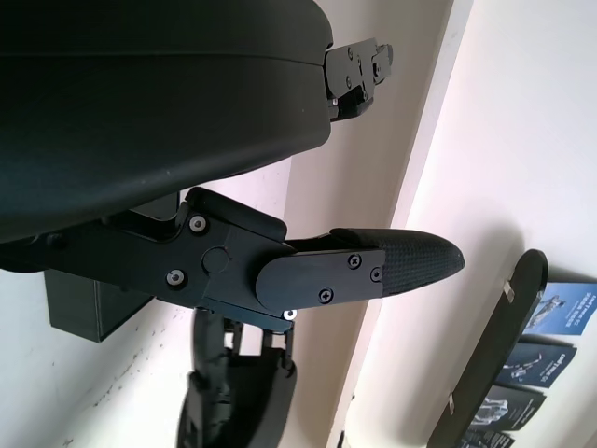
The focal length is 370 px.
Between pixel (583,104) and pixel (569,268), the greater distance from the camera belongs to pixel (569,268).
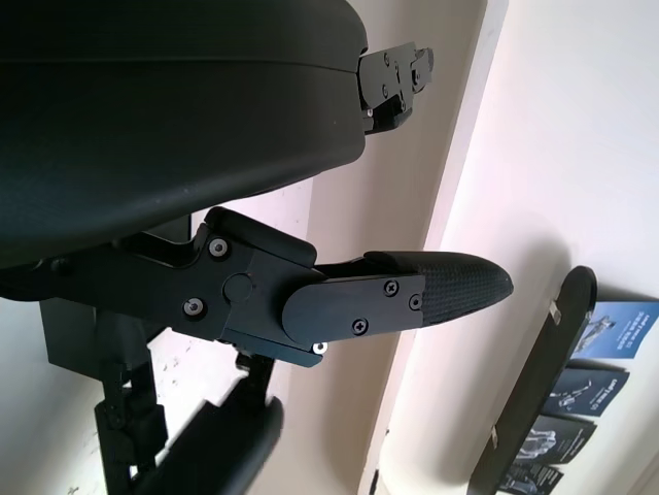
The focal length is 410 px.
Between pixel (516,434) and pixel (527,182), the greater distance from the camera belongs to pixel (516,434).
